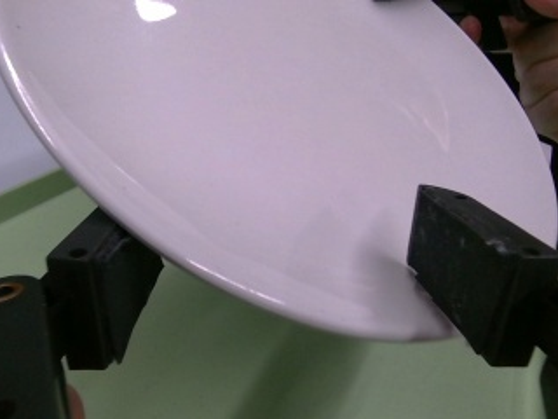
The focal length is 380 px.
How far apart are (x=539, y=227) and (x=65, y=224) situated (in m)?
0.217

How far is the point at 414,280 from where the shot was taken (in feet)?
0.341

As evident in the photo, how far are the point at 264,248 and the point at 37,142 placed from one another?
0.214 metres

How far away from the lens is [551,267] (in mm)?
71

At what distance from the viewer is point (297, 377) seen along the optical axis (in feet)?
0.531

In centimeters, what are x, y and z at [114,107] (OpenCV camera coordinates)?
(-4.4, -2.7, 9.9)

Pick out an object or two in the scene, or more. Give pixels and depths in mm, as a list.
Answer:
- tray (197, 358): 157 mm
- plate (258, 147): 125 mm

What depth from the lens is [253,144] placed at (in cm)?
12.5

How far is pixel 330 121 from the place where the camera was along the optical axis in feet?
0.508

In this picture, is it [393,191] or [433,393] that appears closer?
[393,191]

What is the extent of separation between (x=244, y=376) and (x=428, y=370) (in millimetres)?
88

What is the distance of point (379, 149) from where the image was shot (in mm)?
157

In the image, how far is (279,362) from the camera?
0.542 feet

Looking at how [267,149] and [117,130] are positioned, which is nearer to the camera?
[117,130]

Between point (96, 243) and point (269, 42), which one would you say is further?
point (269, 42)

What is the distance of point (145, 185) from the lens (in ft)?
0.304

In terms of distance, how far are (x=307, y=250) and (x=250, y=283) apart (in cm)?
2.7

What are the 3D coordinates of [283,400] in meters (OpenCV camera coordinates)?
(0.002, 0.078, 0.153)
